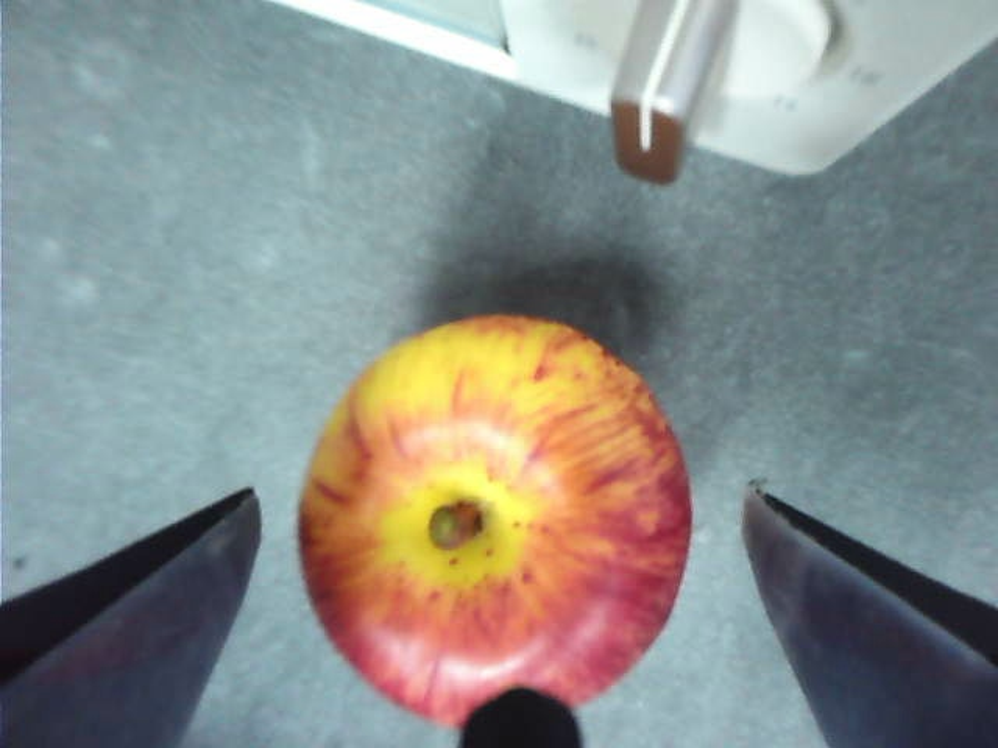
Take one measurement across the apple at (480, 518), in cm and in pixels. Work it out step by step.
True size: about 6.3 cm
Endpoints: (300, 548), (687, 484)
Size in pixels = sqrt((687 - 300)^2 + (548 - 484)^2) = 392 px
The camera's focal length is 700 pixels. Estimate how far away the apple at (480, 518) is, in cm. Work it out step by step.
Depth = focal length * true size / size in pixels = 700 * 6.3 / 392 = 11.2 cm
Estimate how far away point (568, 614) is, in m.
0.10
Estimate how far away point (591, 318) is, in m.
0.17
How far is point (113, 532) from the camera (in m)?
0.18
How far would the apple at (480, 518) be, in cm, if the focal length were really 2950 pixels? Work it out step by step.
Depth = focal length * true size / size in pixels = 2950 * 6.3 / 392 = 47.4 cm
